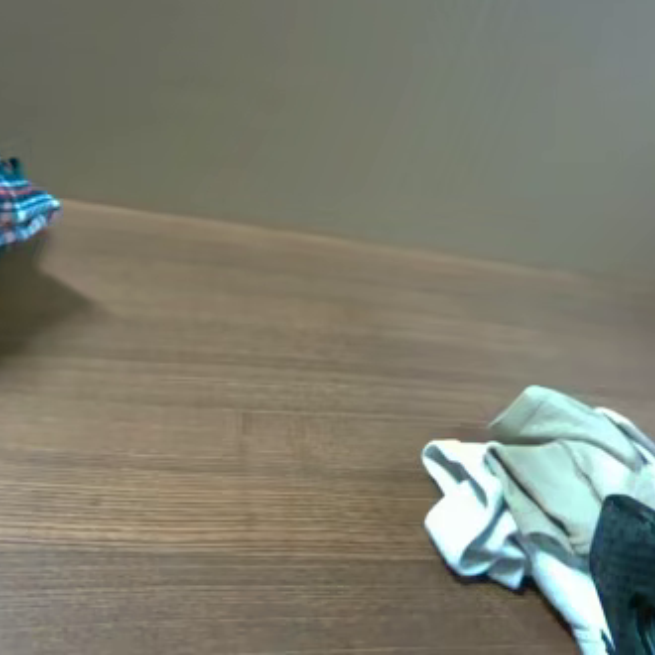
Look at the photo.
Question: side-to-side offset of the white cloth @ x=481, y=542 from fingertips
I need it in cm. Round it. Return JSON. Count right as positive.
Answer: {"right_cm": 9}

